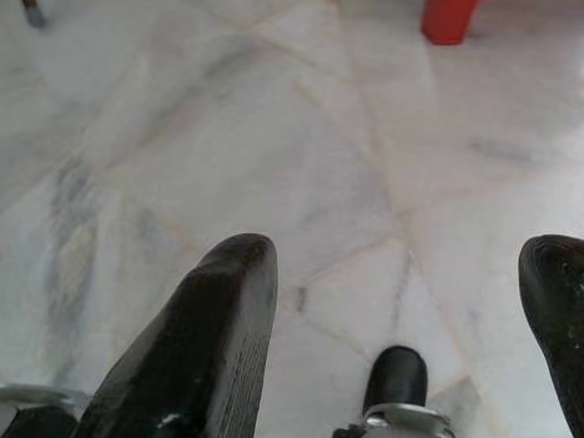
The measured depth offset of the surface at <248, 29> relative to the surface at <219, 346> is 75.5 centimeters.
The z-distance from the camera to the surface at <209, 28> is 84.0 centimeters.
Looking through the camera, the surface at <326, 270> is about 68.4 centimeters away.
